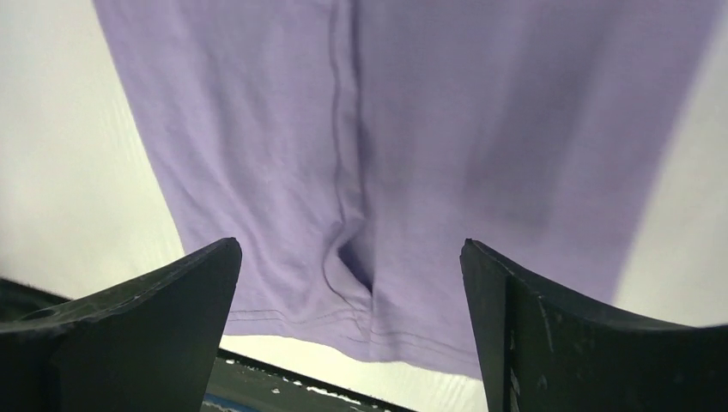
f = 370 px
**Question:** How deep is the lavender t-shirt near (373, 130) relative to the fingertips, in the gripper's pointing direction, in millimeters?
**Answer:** About 48 mm.

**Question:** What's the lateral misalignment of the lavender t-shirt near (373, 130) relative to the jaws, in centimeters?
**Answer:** Right by 1.1 cm.

